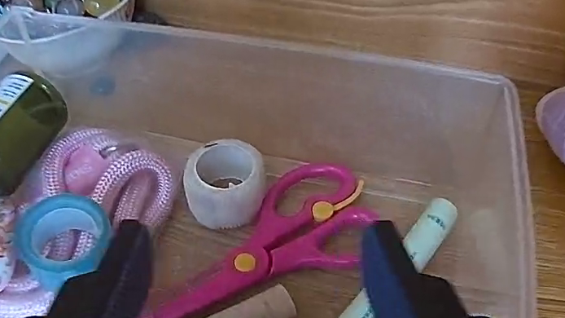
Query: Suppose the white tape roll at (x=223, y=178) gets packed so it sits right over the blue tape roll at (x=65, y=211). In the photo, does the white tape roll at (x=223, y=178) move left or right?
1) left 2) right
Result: 1) left
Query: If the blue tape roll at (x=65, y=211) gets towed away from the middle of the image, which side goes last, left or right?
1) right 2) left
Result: 1) right
